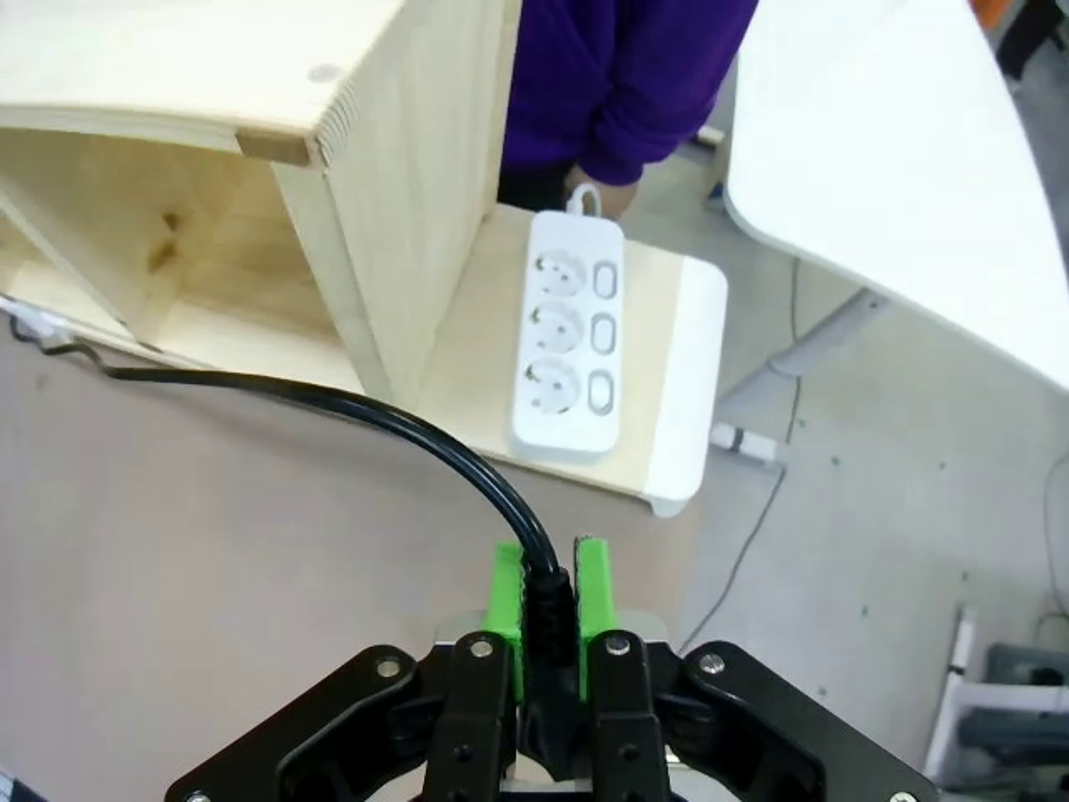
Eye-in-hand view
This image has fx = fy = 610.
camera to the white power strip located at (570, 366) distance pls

It's roughly 39.0 cm from the lens.

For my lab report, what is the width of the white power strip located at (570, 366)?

The white power strip located at (570, 366): about 6.8 cm.

